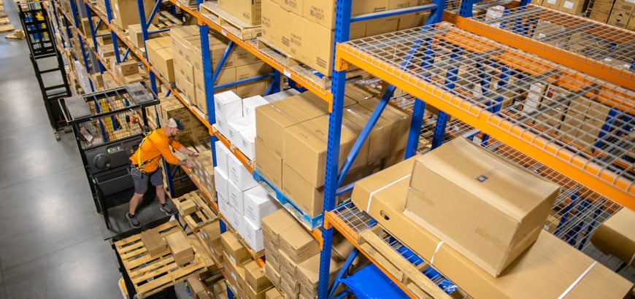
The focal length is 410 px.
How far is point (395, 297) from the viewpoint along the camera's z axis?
3189mm

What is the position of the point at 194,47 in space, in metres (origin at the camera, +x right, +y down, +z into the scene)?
(-1.46, -1.21, 4.84)

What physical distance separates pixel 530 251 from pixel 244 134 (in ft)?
9.17

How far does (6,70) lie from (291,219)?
13843 millimetres

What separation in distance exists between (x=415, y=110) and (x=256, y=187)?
2.09 metres

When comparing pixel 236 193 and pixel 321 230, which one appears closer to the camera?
pixel 321 230

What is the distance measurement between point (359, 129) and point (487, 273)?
4.75ft

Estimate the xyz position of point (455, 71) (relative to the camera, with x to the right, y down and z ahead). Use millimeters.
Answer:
(1015, -570, 2998)

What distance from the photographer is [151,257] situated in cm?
570

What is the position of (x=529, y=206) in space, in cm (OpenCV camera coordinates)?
(110, 29, 212)

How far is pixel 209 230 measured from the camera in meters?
5.85

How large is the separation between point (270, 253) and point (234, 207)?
926 millimetres

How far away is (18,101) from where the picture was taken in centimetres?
1144

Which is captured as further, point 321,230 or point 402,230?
point 321,230

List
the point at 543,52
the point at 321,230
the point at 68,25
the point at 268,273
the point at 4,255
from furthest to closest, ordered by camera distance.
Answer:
the point at 68,25 > the point at 4,255 > the point at 268,273 > the point at 321,230 > the point at 543,52

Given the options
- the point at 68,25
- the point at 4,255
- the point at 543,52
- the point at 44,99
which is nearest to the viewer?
the point at 543,52

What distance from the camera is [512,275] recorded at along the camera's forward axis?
230cm

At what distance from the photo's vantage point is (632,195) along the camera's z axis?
5.28 ft

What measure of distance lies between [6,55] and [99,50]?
846 centimetres

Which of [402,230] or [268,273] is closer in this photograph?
[402,230]

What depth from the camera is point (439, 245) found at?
2.49 meters

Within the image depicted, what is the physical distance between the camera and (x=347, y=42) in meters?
2.75

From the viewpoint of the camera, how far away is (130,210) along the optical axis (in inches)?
239
